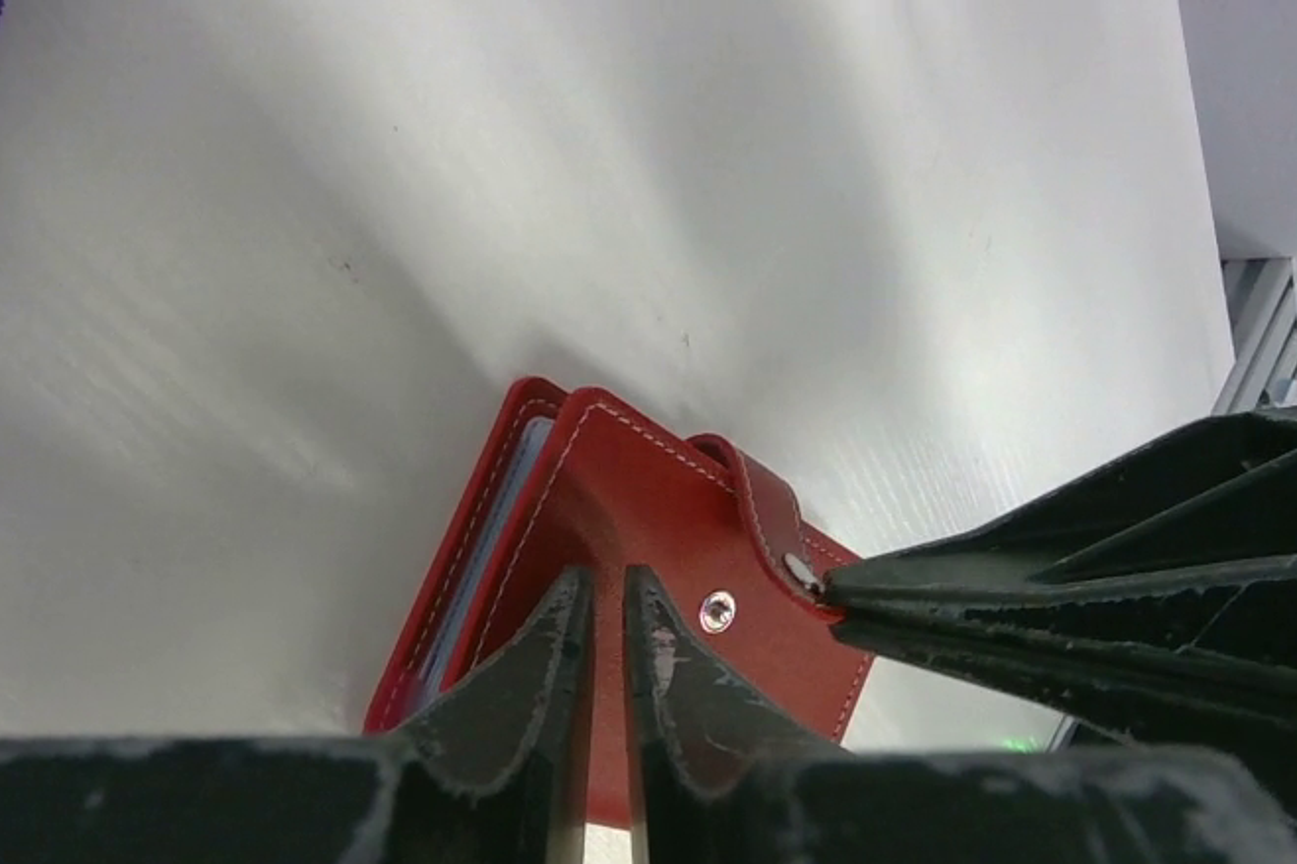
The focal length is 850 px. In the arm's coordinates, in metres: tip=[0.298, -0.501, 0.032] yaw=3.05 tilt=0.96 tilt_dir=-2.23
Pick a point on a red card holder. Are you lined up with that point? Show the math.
Red card holder: at (628, 496)
Spot straight below the gripper: (538, 560)
Offset right in the image ≈ 0.006 m
Offset up in the image ≈ 0.015 m
Image right, in the arm's axes = (cos(yaw), sin(yaw)) = (cos(3.05), sin(3.05)) = (-0.996, 0.091)
Image up, in the arm's axes = (-sin(yaw), cos(yaw)) = (-0.091, -0.996)
Move = offset right * image right + offset up * image up = 0.006 * (-0.996, 0.091) + 0.015 * (-0.091, -0.996) = (-0.007, -0.014) m
Goal = tip + move = (0.298, -0.501) + (-0.007, -0.014) = (0.291, -0.515) m
Distance to move = sqrt((-0.007)^2 + (-0.014)^2) = 0.016 m
Lined up (within 0.02 m)? 0.016 < 0.02, so yes
